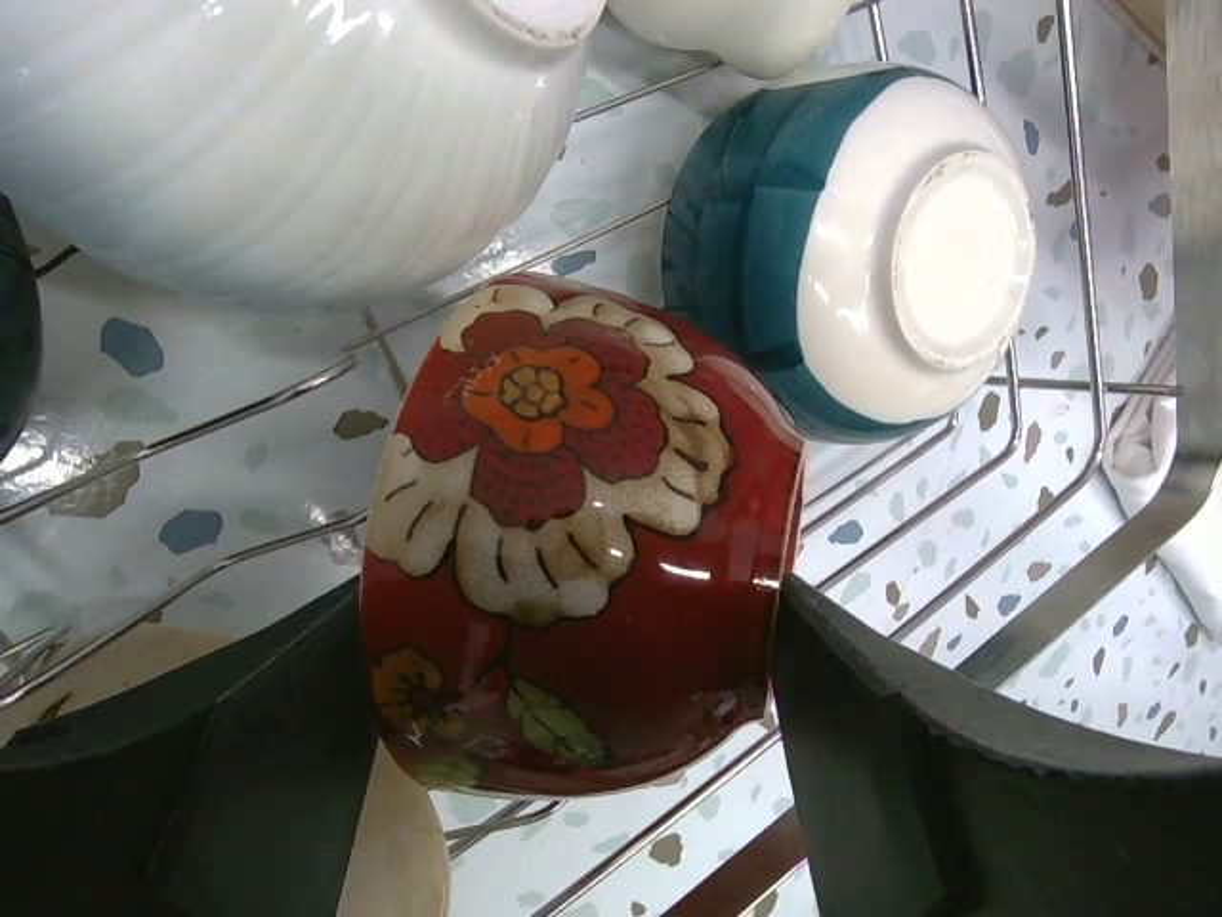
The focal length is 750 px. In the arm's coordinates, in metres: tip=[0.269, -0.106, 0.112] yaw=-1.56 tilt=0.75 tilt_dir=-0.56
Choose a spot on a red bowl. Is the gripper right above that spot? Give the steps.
Red bowl: pixel (573, 516)
Spot straight below the gripper: (582, 587)
Gap right in the picture ≈ -0.017 m
Gap up in the picture ≈ 0.027 m
Picture right, in the arm's axes = (cos(yaw), sin(yaw)) = (cos(-1.56), sin(-1.56)) = (0.011, -1.000)
Picture up, in the arm's axes = (-sin(yaw), cos(yaw)) = (1.000, 0.011)
Move = gap right × picture right + gap up × picture up = -0.017 × (0.011, -1.000) + 0.027 × (1.000, 0.011) = (0.027, 0.017) m
New position = tip + move = (0.269, -0.106) + (0.027, 0.017) = (0.296, -0.089) m
Length of the move = √(0.027² + 0.017²) = 0.032 m
Lined up (within 0.02 m)? 0.032 ≥ 0.02, so no
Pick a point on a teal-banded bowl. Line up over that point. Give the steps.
Teal-banded bowl: pixel (860, 230)
Spot straight below the gripper: (582, 587)
Gap right in the picture ≈ 0.083 m
Gap up in the picture ≈ 0.073 m
Picture right, in the arm's axes = (cos(yaw), sin(yaw)) = (cos(-1.56), sin(-1.56)) = (0.011, -1.000)
Picture up, in the arm's axes = (-sin(yaw), cos(yaw)) = (1.000, 0.011)
Move = gap right × picture right + gap up × picture up = 0.083 × (0.011, -1.000) + 0.073 × (1.000, 0.011) = (0.074, -0.082) m
New position = tip + move = (0.269, -0.106) + (0.074, -0.082) = (0.343, -0.188) m
Length of the move = √(0.074² + (-0.082)²) = 0.110 m
Lined up before moving (within 0.02 m)? 0.110 ≥ 0.02, so no
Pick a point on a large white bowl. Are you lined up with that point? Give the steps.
Large white bowl: pixel (287, 134)
Spot straight below the gripper: (582, 587)
Gap right in the picture ≈ -0.048 m
Gap up in the picture ≈ 0.078 m
Picture right, in the arm's axes = (cos(yaw), sin(yaw)) = (cos(-1.56), sin(-1.56)) = (0.011, -1.000)
Picture up, in the arm's axes = (-sin(yaw), cos(yaw)) = (1.000, 0.011)
Move = gap right × picture right + gap up × picture up = -0.048 × (0.011, -1.000) + 0.078 × (1.000, 0.011) = (0.077, 0.049) m
New position = tip + move = (0.269, -0.106) + (0.077, 0.049) = (0.346, -0.057) m
Length of the move = √(0.077² + 0.049²) = 0.091 m
Lined up (within 0.02 m)? 0.091 ≥ 0.02, so no
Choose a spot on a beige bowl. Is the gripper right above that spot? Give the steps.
Beige bowl: pixel (392, 860)
Spot straight below the gripper: (582, 587)
Gap right in the picture ≈ -0.039 m
Gap up in the picture ≈ -0.053 m
Picture right, in the arm's axes = (cos(yaw), sin(yaw)) = (cos(-1.56), sin(-1.56)) = (0.011, -1.000)
Picture up, in the arm's axes = (-sin(yaw), cos(yaw)) = (1.000, 0.011)
Move = gap right × picture right + gap up × picture up = -0.039 × (0.011, -1.000) + (-0.053) × (1.000, 0.011) = (-0.053, 0.038) m
New position = tip + move = (0.269, -0.106) + (-0.053, 0.038) = (0.216, -0.068) m
Length of the move = √((-0.053)² + 0.038²) = 0.065 m
Lined up (within 0.02 m)? 0.065 ≥ 0.02, so no
